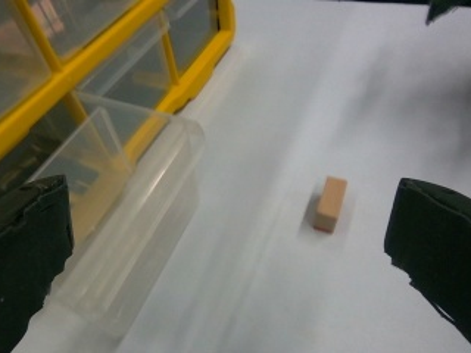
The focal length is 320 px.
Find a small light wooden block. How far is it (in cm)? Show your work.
Position in the image: (331, 199)
Edge pixels: (323, 229), (337, 178)
Span in pixels = sqrt((337 - 323)^2 + (229 - 178)^2) = 53 px
Real span ≈ 4.0 cm
Distance from the camera = focal length * real span / span in pixels = 320 * 4.0 / 53 = 24.2 cm
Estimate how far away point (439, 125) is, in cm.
29.2
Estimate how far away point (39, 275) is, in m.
0.07
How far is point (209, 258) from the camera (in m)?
0.24
